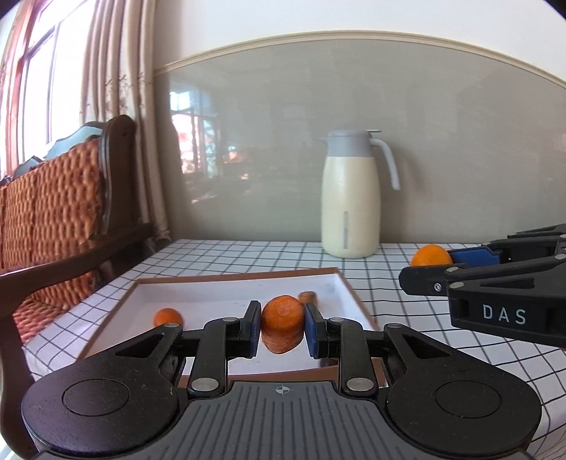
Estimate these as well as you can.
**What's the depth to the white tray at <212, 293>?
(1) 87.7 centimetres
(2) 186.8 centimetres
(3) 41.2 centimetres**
(3) 41.2 centimetres

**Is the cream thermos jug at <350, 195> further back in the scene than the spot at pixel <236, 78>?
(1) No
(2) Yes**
(1) No

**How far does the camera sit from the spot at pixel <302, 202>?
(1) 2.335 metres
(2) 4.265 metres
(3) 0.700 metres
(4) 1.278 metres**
(3) 0.700 metres

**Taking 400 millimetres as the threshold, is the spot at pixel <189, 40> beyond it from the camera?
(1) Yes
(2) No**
(1) Yes

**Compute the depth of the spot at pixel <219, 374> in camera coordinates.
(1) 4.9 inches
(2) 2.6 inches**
(2) 2.6 inches

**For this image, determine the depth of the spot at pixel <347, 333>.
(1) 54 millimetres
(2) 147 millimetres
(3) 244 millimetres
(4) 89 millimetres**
(4) 89 millimetres

